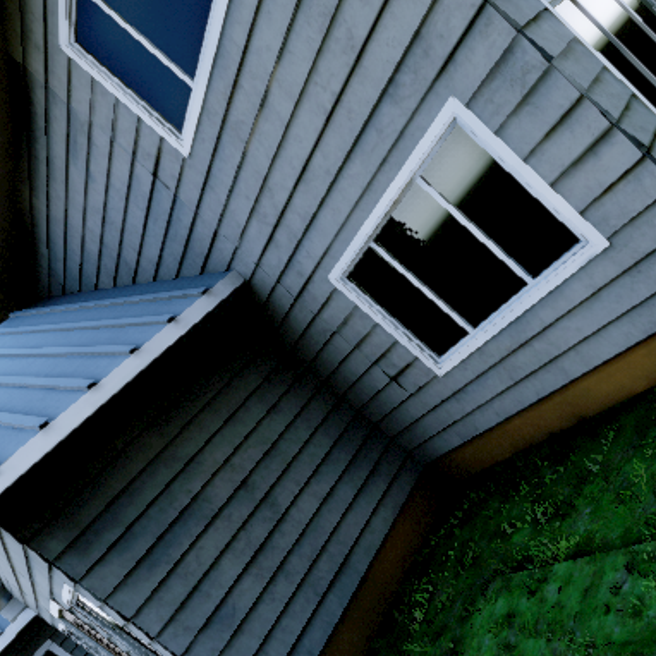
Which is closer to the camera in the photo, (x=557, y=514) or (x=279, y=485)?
(x=557, y=514)

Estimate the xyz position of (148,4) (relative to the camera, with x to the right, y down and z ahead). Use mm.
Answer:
(-1313, -2367, 4585)

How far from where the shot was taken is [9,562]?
5.56 meters

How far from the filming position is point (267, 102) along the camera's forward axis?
14.6 feet

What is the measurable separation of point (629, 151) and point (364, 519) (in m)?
3.95

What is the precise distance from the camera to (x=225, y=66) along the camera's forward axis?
14.6 feet

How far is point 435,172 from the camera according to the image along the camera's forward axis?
160 inches

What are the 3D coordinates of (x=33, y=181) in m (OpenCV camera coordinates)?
(-3.30, -1.59, 6.78)

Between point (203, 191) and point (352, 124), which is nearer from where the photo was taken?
point (352, 124)

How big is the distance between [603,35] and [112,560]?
5376mm

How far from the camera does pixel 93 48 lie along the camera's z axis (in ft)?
16.9

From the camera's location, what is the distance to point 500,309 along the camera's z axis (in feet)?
14.3

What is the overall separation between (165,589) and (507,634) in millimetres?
2753

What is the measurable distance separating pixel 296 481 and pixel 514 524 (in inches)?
84.1

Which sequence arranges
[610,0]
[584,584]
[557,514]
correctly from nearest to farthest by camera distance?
[584,584] < [557,514] < [610,0]

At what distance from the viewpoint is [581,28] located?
3.84 m

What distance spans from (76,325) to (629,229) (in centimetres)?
546

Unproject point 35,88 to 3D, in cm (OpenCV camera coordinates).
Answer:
(-274, -220, 579)

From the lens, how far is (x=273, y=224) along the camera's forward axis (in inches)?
202

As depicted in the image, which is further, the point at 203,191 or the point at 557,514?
the point at 203,191

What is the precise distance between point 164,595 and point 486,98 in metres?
4.38

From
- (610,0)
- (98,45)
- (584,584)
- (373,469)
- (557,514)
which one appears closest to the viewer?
(584,584)

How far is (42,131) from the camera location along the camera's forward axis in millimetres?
6121
